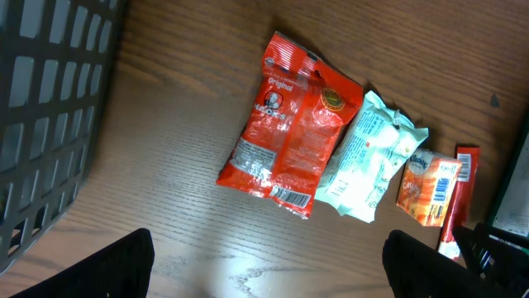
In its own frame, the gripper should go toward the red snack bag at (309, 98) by 4 cm to the right and 0 cm up.
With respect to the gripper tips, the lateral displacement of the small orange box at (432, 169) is 17 cm to the right.
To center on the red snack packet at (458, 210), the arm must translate right.
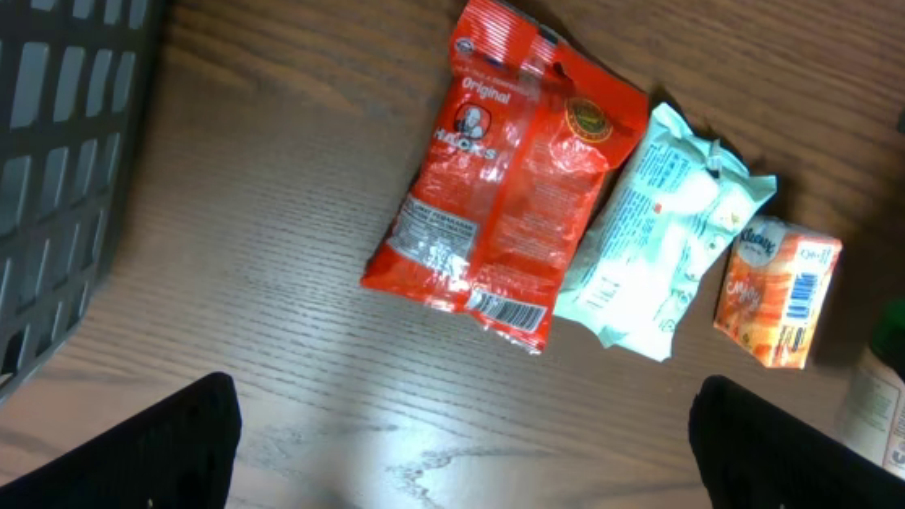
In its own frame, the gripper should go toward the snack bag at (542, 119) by 4 cm to the right and 0 cm up.
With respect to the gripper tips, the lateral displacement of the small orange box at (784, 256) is 17 cm to the right.
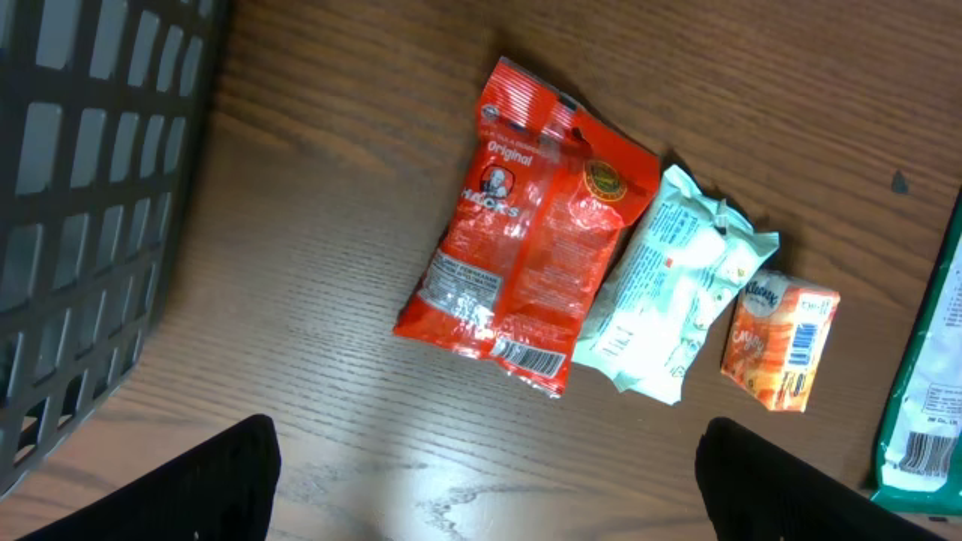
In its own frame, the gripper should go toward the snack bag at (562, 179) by 4 cm to the right and 0 cm up.
